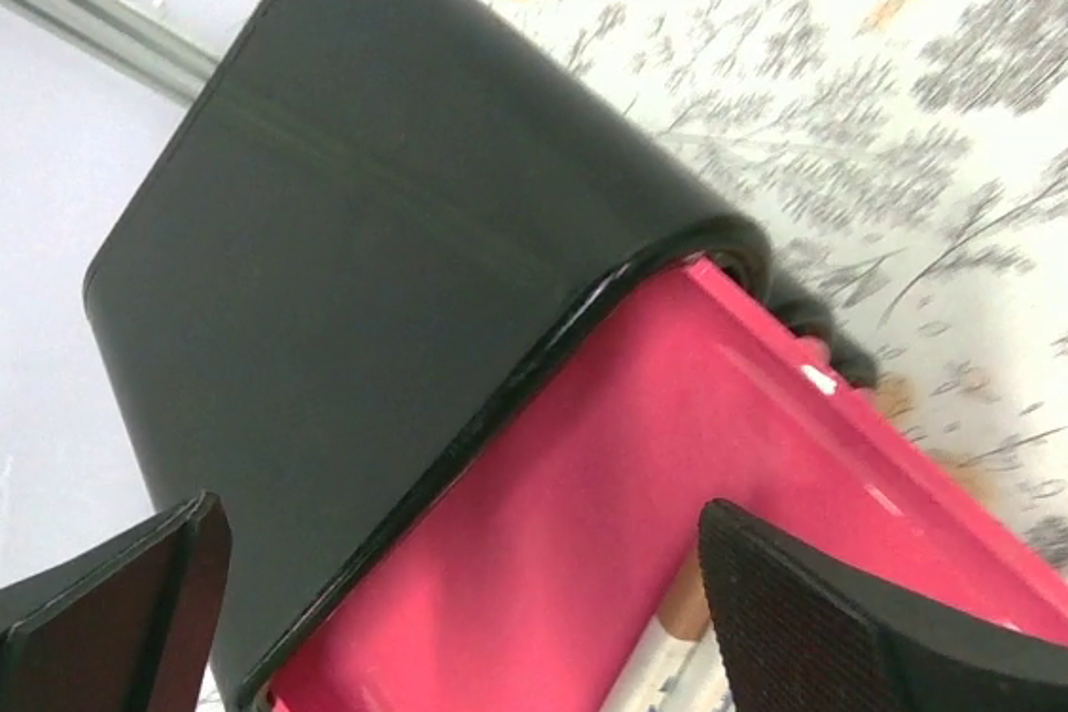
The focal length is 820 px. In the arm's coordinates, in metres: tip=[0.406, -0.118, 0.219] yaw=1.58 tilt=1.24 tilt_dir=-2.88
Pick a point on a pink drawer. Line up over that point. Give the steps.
Pink drawer: at (612, 510)
Going straight down, the gripper lands at: (653, 548)
Gap right in the image ≈ -0.010 m
Gap up in the image ≈ 0.010 m
Image right, in the arm's axes = (cos(yaw), sin(yaw)) = (cos(1.58), sin(1.58)) = (-0.009, 1.000)
Image up, in the arm's axes = (-sin(yaw), cos(yaw)) = (-1.000, -0.009)
Move = gap right × image right + gap up × image up = -0.010 × (-0.009, 1.000) + 0.010 × (-1.000, -0.009) = (-0.010, -0.010) m
Goal = tip + move = (0.406, -0.118) + (-0.010, -0.010) = (0.396, -0.128) m
Distance to move = √((-0.010)² + (-0.010)²) = 0.014 m
Already lined up (within 0.02 m)? 0.014 < 0.02, so yes
